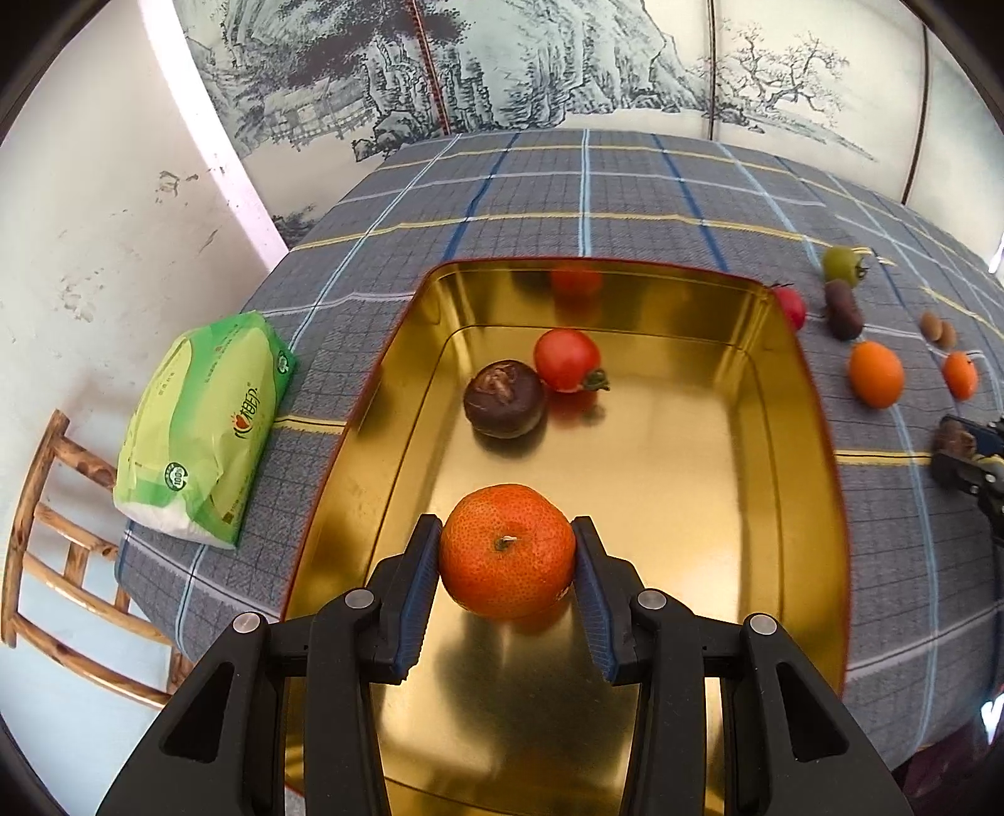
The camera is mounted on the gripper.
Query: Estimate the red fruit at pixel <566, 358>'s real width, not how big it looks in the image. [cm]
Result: 3.0 cm
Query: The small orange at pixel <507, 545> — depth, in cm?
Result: 9.5 cm
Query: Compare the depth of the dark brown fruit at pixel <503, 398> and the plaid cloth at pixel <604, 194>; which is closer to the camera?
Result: the dark brown fruit
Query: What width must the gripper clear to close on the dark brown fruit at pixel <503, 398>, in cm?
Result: 3.6 cm
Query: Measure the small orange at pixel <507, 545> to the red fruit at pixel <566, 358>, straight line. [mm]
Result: 97 mm
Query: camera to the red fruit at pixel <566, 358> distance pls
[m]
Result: 0.167 m
